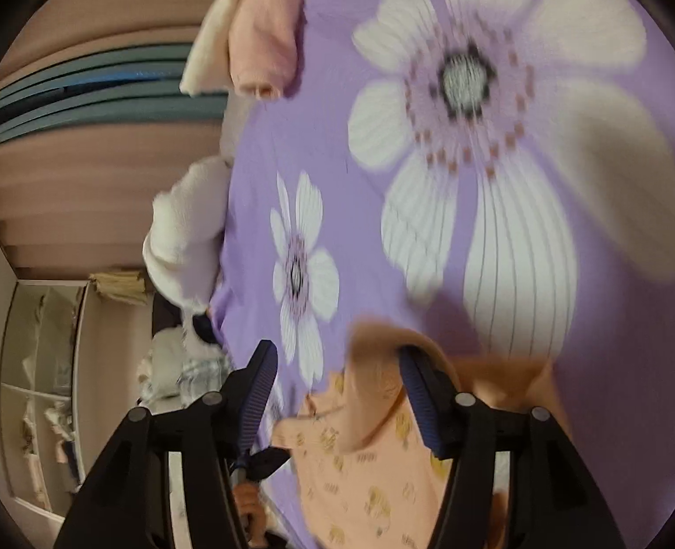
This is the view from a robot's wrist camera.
- the spot at pixel (499, 185) depth (from camera): 10.1 centimeters
- the spot at pixel (389, 263) range from camera: 17.9 centimeters
- nearer of the spot at pixel (129, 364) and the spot at pixel (324, 85): the spot at pixel (324, 85)
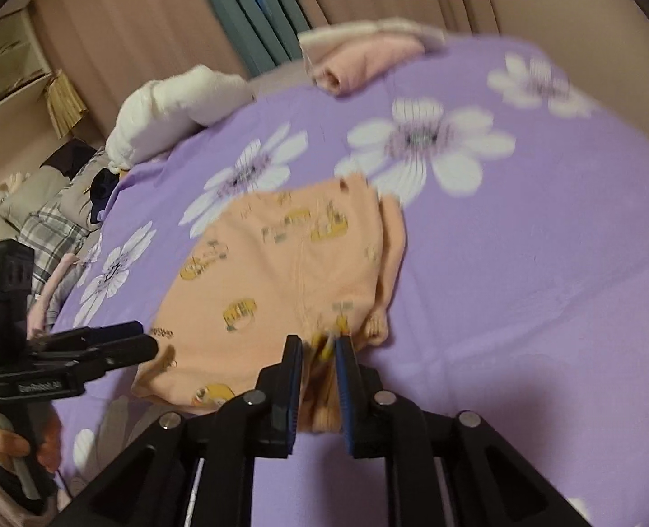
- the spot at pixel (260, 496) depth (from camera): 11.4 centimeters
- the spot at pixel (465, 184) range from camera: 22.2 centimeters
- nearer of the spot at pixel (248, 310) and the spot at pixel (94, 225): the spot at pixel (248, 310)
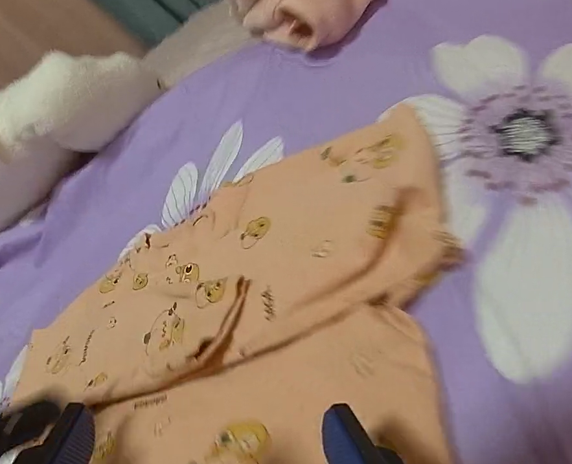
- the spot at pixel (29, 63) depth (from camera): 105.8 centimeters
- the spot at pixel (472, 33) range from camera: 28.5 centimeters
- nearer of the spot at pixel (27, 37) and the spot at pixel (484, 419): the spot at pixel (484, 419)
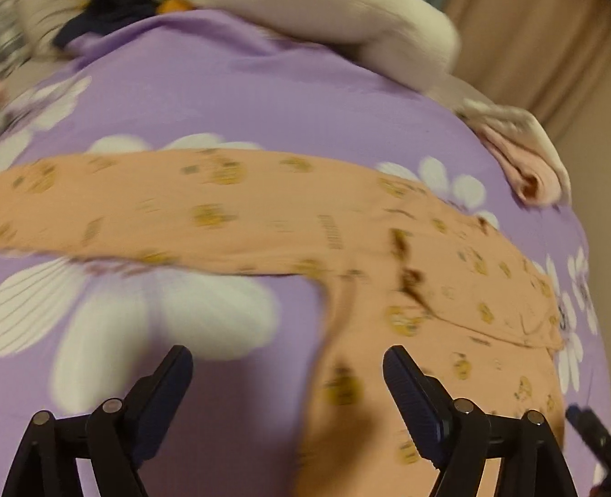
- the spot at pixel (452, 81) depth (from camera): 78.1 centimeters
- the spot at pixel (144, 204) range from camera: 17.5 centimeters
- nearer of the spot at pixel (327, 324) and the spot at pixel (283, 390): the spot at pixel (283, 390)
